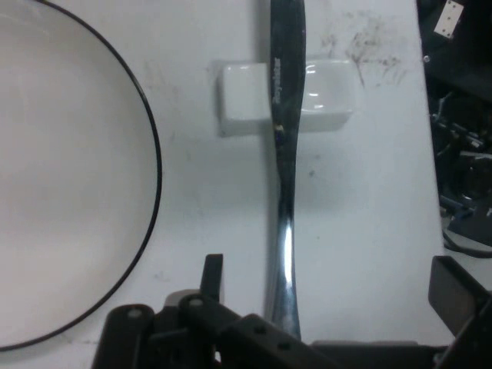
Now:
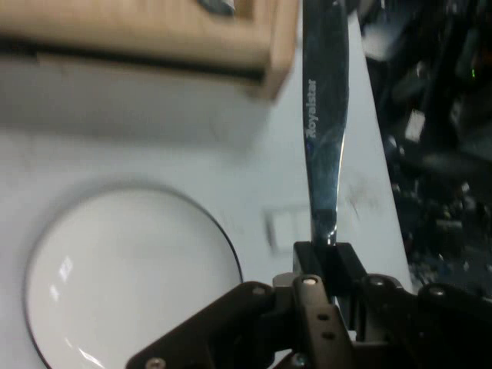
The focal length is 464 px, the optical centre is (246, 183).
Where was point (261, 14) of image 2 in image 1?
out of view
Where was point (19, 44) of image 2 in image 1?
out of view
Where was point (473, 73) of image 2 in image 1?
out of view
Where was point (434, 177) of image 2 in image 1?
[464, 95]
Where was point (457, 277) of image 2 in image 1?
[477, 225]
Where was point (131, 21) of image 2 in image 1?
out of view
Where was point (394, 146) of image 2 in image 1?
hidden
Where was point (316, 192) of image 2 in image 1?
moved
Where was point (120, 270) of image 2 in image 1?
out of view
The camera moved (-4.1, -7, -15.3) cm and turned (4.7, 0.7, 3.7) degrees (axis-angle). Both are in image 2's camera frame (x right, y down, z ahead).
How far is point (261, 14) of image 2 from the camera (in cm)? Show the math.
Match in image 1: out of view, so can't triangulate
Depth ≈ 32.2 cm
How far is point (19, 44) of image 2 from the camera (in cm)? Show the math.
Match in image 1: out of view, so can't triangulate
Depth ≈ 34.7 cm
